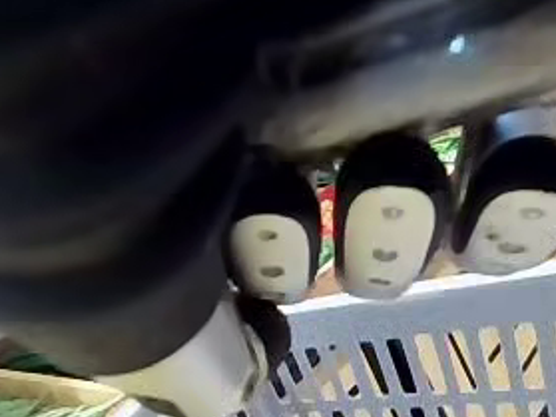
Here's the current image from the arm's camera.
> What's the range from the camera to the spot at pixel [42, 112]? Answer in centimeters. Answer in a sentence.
The spot at pixel [42, 112] has a depth from the camera of 5 cm.
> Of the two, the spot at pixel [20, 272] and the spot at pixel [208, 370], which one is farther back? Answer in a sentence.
Checking the spot at pixel [20, 272] against the spot at pixel [208, 370], the farther from the camera turns out to be the spot at pixel [208, 370].
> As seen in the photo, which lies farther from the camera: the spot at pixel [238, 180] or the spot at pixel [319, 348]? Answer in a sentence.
Measured from the camera, the farther of the spot at pixel [238, 180] and the spot at pixel [319, 348] is the spot at pixel [319, 348].
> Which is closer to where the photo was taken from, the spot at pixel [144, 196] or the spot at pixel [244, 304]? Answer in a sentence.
In the depth comparison of the spot at pixel [144, 196] and the spot at pixel [244, 304], the closer one is the spot at pixel [144, 196].
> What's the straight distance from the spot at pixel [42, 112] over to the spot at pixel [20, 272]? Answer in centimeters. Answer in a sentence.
The segment joining the spot at pixel [42, 112] and the spot at pixel [20, 272] has a length of 2 cm.
